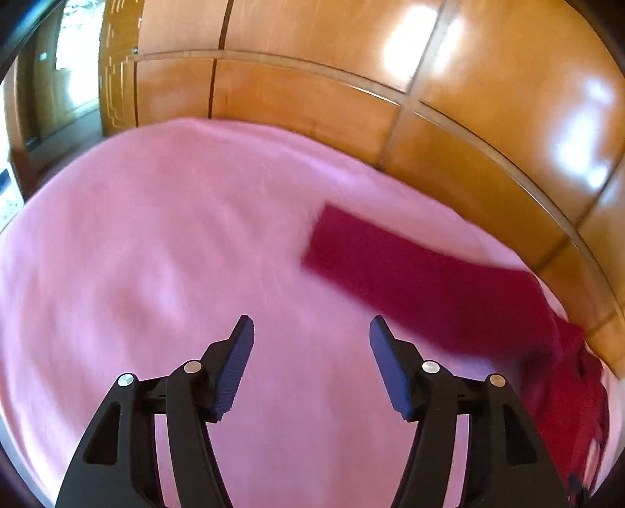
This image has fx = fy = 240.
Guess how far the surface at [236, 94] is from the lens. 37.0 centimeters
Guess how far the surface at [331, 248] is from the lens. 21.4 centimeters
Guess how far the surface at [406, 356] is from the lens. 8.0 centimeters
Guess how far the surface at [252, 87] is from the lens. 35.6 centimeters
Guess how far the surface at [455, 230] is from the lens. 29.2 centimeters
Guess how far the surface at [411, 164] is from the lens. 35.7 centimeters
